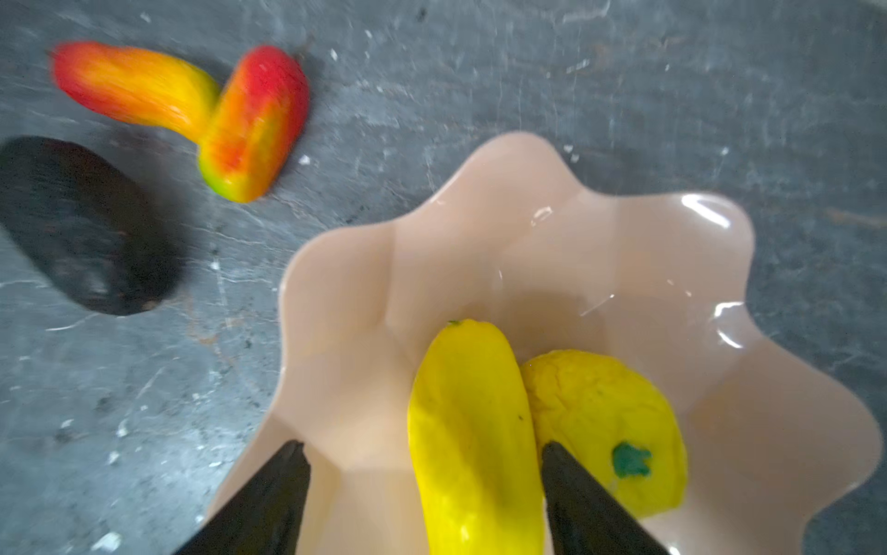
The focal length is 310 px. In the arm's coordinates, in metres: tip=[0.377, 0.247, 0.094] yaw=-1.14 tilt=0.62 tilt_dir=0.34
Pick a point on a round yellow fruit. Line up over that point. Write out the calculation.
Round yellow fruit: pixel (598, 409)
Where the gripper would land: (419, 422)
Gap right in the image ≈ 0.069 m
Gap up in the image ≈ 0.006 m
Image right, in the arm's axes = (cos(yaw), sin(yaw)) = (cos(-1.14), sin(-1.14)) = (0.418, -0.909)
Image up, in the arm's axes = (-sin(yaw), cos(yaw)) = (0.909, 0.418)
Move = gap right · image right + gap up · image up = 0.069 · (0.418, -0.909) + 0.006 · (0.909, 0.418) = (0.034, -0.060) m
New position = tip + move = (0.377, 0.247) + (0.034, -0.060) = (0.411, 0.187) m
Distance to move = √(0.034² + (-0.060)²) = 0.069 m
Lined up already (within 0.02 m)? 0.069 ≥ 0.02, so no
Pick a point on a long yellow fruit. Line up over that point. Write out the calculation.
Long yellow fruit: pixel (469, 422)
Where the gripper would land: (419, 422)
Gap right in the image ≈ 0.019 m
Gap up in the image ≈ 0.002 m
Image right, in the arm's axes = (cos(yaw), sin(yaw)) = (cos(-1.14), sin(-1.14)) = (0.418, -0.909)
Image up, in the arm's axes = (-sin(yaw), cos(yaw)) = (0.909, 0.418)
Move = gap right · image right + gap up · image up = 0.019 · (0.418, -0.909) + 0.002 · (0.909, 0.418) = (0.010, -0.016) m
New position = tip + move = (0.377, 0.247) + (0.010, -0.016) = (0.387, 0.231) m
Distance to move = √(0.010² + (-0.016)²) = 0.019 m
Lined up already (within 0.02 m)? 0.019 < 0.02, so yes
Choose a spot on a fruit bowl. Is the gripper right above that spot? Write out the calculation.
Fruit bowl: pixel (617, 276)
Where the gripper would land: (419, 422)
Gap right in the image ≈ 0.101 m
Gap up in the image ≈ 0.058 m
Image right, in the arm's axes = (cos(yaw), sin(yaw)) = (cos(-1.14), sin(-1.14)) = (0.418, -0.909)
Image up, in the arm's axes = (-sin(yaw), cos(yaw)) = (0.909, 0.418)
Move = gap right · image right + gap up · image up = 0.101 · (0.418, -0.909) + 0.058 · (0.909, 0.418) = (0.095, -0.068) m
New position = tip + move = (0.377, 0.247) + (0.095, -0.068) = (0.472, 0.179) m
Distance to move = √(0.095² + (-0.068)²) = 0.117 m
Lined up (within 0.02 m)? 0.117 ≥ 0.02, so no
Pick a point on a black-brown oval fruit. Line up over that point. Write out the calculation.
Black-brown oval fruit: pixel (78, 218)
Where the gripper would land: (419, 422)
Gap right in the image ≈ -0.155 m
Gap up in the image ≈ 0.082 m
Image right, in the arm's axes = (cos(yaw), sin(yaw)) = (cos(-1.14), sin(-1.14)) = (0.418, -0.909)
Image up, in the arm's axes = (-sin(yaw), cos(yaw)) = (0.909, 0.418)
Move = gap right · image right + gap up · image up = -0.155 · (0.418, -0.909) + 0.082 · (0.909, 0.418) = (0.010, 0.175) m
New position = tip + move = (0.377, 0.247) + (0.010, 0.175) = (0.387, 0.422) m
Distance to move = √(0.010² + 0.175²) = 0.175 m
Lined up already (within 0.02 m)? 0.175 ≥ 0.02, so no
